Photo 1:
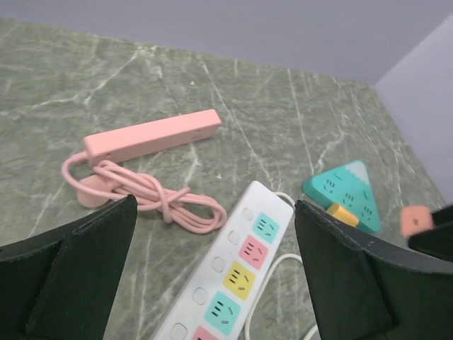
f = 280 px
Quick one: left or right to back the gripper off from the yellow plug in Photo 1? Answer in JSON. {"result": "left"}
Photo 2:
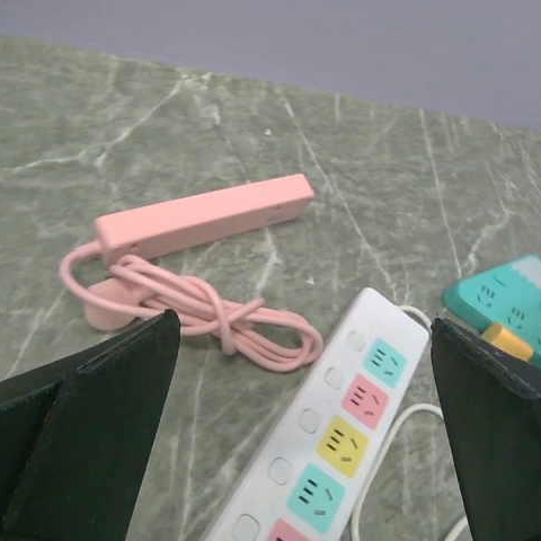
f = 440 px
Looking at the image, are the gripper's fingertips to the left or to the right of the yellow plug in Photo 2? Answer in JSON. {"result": "left"}
